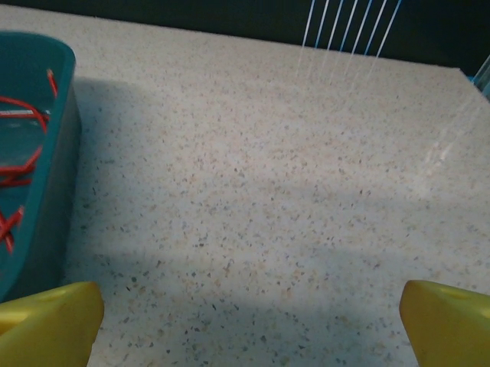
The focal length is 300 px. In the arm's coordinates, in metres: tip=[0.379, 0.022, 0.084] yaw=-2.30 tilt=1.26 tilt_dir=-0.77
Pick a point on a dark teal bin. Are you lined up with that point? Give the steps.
Dark teal bin: at (31, 271)
Spot straight below the gripper: (232, 365)
Gap right in the image ≈ -0.080 m
Gap up in the image ≈ 0.014 m
Image right, in the arm's axes = (cos(yaw), sin(yaw)) = (cos(-2.30), sin(-2.30)) = (-0.666, -0.746)
Image up, in the arm's axes = (-sin(yaw), cos(yaw)) = (0.746, -0.666)
Move = gap right * image right + gap up * image up = -0.080 * (-0.666, -0.746) + 0.014 * (0.746, -0.666) = (0.064, 0.050) m
Goal = tip + move = (0.379, 0.022) + (0.064, 0.050) = (0.443, 0.072) m
Distance to move = sqrt(0.064^2 + 0.050^2) = 0.081 m
Lined up (within 0.02 m)? 0.081 >= 0.02, so no
